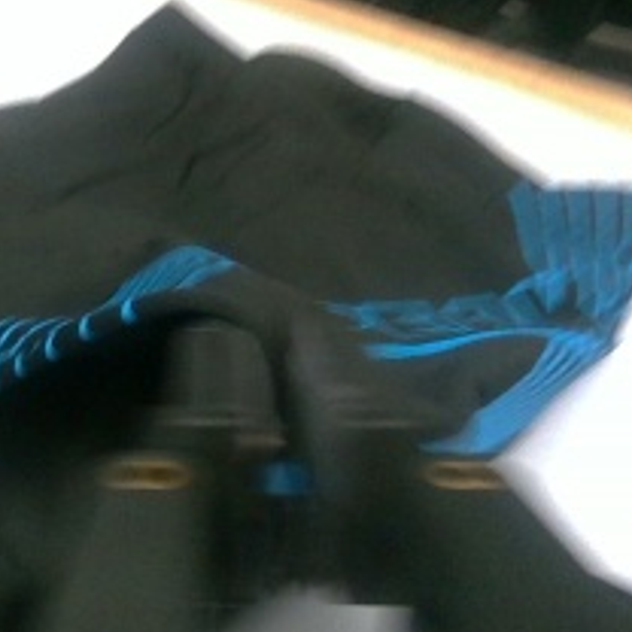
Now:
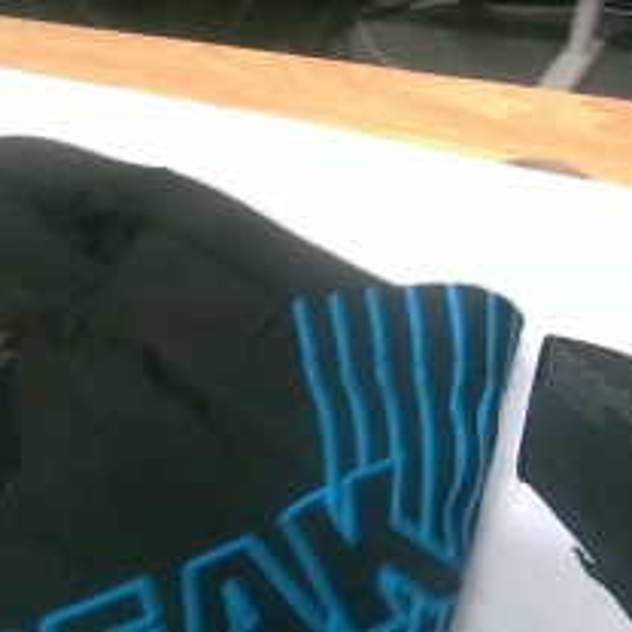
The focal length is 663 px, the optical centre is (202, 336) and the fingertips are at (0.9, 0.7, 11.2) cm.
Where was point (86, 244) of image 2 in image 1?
[357, 131]
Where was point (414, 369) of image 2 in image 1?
[595, 236]
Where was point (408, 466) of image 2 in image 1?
[585, 284]
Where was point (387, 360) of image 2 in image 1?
[576, 229]
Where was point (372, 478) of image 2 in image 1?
[561, 281]
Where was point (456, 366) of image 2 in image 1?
[622, 239]
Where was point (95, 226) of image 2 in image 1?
[363, 123]
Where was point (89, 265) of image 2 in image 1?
[361, 143]
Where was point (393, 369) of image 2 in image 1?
[580, 234]
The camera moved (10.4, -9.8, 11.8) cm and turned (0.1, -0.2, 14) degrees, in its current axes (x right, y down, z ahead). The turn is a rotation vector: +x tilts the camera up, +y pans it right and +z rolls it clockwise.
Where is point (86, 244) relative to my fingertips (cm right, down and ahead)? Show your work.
Match in image 1: (357, 131)
Lens distortion: small
Without the rotation = (357, 131) rotated by (-0.1, 0.2, -14) degrees = (305, 100)
Disparity in x = 305 - 86 = 219 px
Pixels from centre = 305 - 202 = 103 px
Depth = (focal length * move right - pixels from centre * move ahead) / disparity = (663 * 10.4 - 103 * 11.8) / 219 = (6895.2 - 1215.4) / 219 = 5679.8 / 219 = 25.9 cm
Right of the camera = (x - centre x) * depth / focal length = (86 - 202) * 25.9 / 663 = -4.5 cm
Down from the camera = (y - centre y) * depth / focal length = (244 - 336) * 25.9 / 663 = -3.6 cm
Offset = (right, down, depth) - fingertips = (-4.5, -3.6, 25.9) - (0.9, 0.7, 11.2) = (-5.4, -4.3, 14.7) cm
If I closed now, would that point be between the fingertips? no
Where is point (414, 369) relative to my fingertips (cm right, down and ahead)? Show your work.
Match in image 1: (595, 236)
Lens distortion: small
Without the rotation = (595, 236) rotated by (-0.1, 0.2, -14) degrees = (562, 144)
Disparity in y = 144 - 369 = -225 px
Pixels from centre = 144 - 336 = -192 px
Depth = (focal length * move down - pixels from centre * move ahead) / disparity = (663 * (-9.8) - (-192) * 11.8) / (-225) = (-6497.4 - (-2265.6)) / (-225) = -4231.8 / (-225) = 18.8 cm
Right of the camera = (x - centre x) * depth / focal length = (414 - 202) * 18.8 / 663 = 6.0 cm
Down from the camera = (y - centre y) * depth / focal length = (369 - 336) * 18.8 / 663 = 0.9 cm
Offset = (right, down, depth) - fingertips = (6.0, 0.9, 18.8) - (0.9, 0.7, 11.2) = (5.1, 0.2, 7.6) cm
If I closed now, would that point be between the fingertips? no
